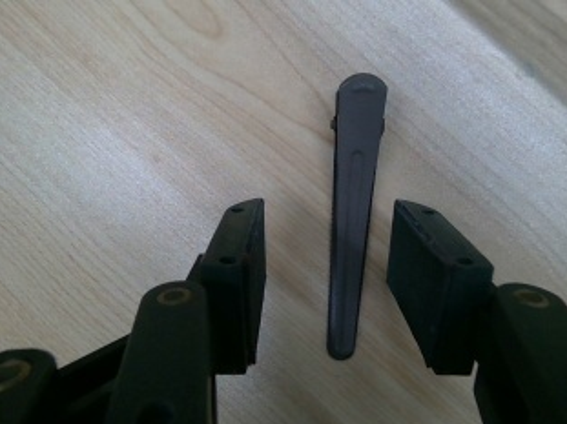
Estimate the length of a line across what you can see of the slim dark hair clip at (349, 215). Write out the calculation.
Actual size ≈ 7.9 cm
Edges: (336, 359), (363, 73)
Apparent size = sqrt((363 - 336)^2 + (359 - 73)^2) = 287 px
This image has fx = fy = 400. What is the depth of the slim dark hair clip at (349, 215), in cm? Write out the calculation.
Depth = focal length * actual size / apparent size = 400 * 7.9 / 287 = 11.0 cm
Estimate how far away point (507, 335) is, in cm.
6.2
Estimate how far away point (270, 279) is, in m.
0.117
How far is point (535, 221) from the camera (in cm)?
11.0
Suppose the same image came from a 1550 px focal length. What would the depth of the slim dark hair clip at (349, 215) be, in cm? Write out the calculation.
Depth = focal length * actual size / apparent size = 1550 * 7.9 / 287 = 42.7 cm
